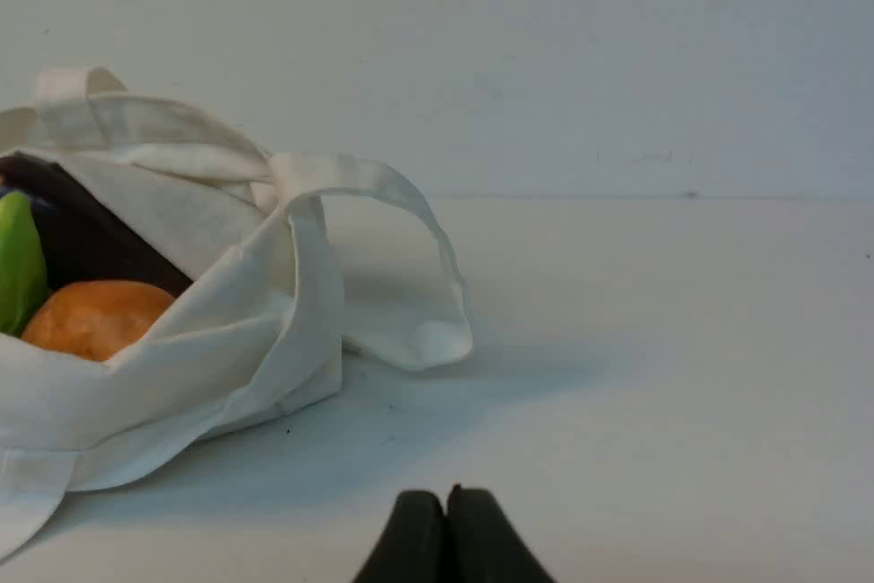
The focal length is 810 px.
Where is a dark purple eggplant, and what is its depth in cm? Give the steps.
Position in the image: (96, 250)
Edges: (47, 271), (104, 206)
Apparent size = √((104 − 47)² + (271 − 206)²) = 86 px
True size ≈ 3.6 cm
Distance from the camera = focal length × true size ÷ apparent size = 810 × 3.6 ÷ 86 = 33.9 cm
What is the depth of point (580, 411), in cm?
36.3
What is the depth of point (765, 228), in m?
0.493
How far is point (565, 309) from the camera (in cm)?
43.5
